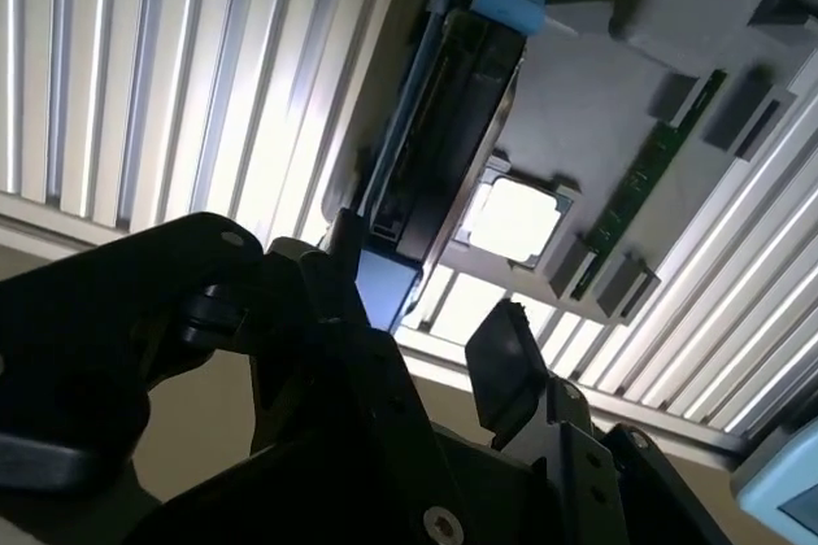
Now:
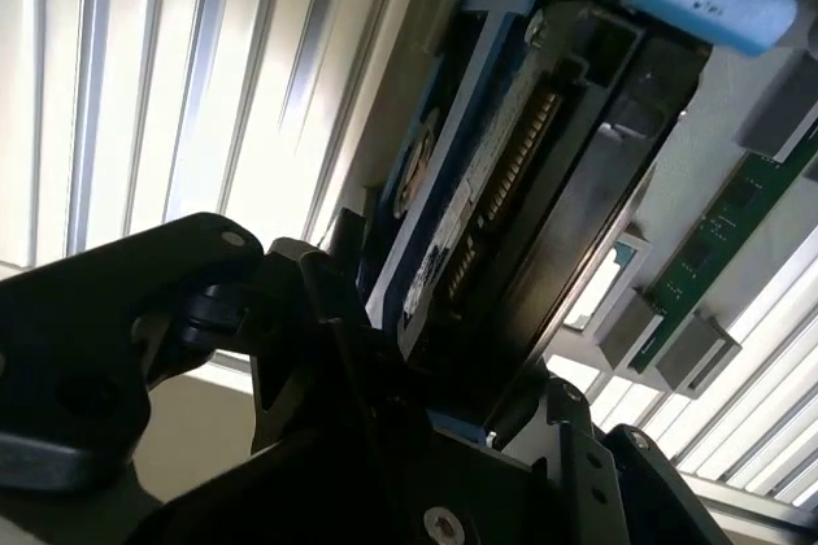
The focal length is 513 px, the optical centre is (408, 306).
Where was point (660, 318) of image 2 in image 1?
[593, 255]
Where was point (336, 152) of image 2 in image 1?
[333, 129]
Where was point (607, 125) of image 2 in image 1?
[476, 74]
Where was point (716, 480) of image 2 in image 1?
[657, 408]
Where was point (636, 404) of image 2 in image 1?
[585, 338]
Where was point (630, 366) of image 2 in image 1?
[571, 296]
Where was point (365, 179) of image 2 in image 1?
[357, 145]
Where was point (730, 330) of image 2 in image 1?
[658, 270]
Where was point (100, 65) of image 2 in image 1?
[152, 55]
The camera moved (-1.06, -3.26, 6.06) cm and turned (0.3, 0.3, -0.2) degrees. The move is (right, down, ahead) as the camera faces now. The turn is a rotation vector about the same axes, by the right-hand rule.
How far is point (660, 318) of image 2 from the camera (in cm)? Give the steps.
Match in image 1: (593, 255)
Lens distortion: small
Without the rotation = (593, 255) rotated by (-0.3, -0.3, 0.2) degrees = (590, 258)
Shift in x = 590 − 660 = -70 px
Pixels from centre = 590 − 408 = 182 px
Depth = (focal length × move right − pixels from centre × move ahead) ÷ shift = (513 × (-1.06) − 182 × 6.06) ÷ (-70) = (-543.78 − 1102.92) ÷ (-70) = -1646.7 ÷ (-70) = 23.5 cm
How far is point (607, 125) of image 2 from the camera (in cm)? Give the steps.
Match in image 1: (476, 74)
Lens distortion: small
Without the rotation = (476, 74) rotated by (-0.3, -0.3, 0.2) degrees = (474, 78)
Shift in x = 474 − 607 = -133 px
Pixels from centre = 474 − 408 = 66 px
Depth = (focal length × move right − pixels from centre × move ahead) ÷ shift = (513 × (-1.06) − 66 × 6.06) ÷ (-133) = (-543.78 − 399.96) ÷ (-133) = -943.74 ÷ (-133) = 7.1 cm
